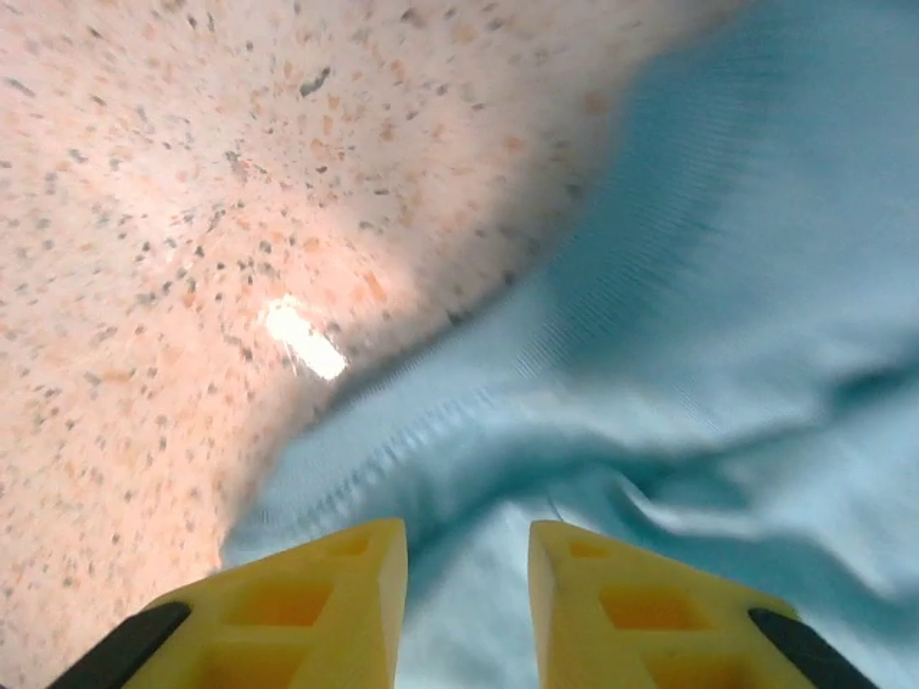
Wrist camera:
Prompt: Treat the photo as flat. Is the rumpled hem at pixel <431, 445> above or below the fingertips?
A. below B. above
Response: B

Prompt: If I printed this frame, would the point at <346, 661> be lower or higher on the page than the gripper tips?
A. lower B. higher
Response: A

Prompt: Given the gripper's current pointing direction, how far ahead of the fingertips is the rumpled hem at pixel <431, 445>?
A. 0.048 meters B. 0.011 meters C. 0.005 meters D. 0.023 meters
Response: A

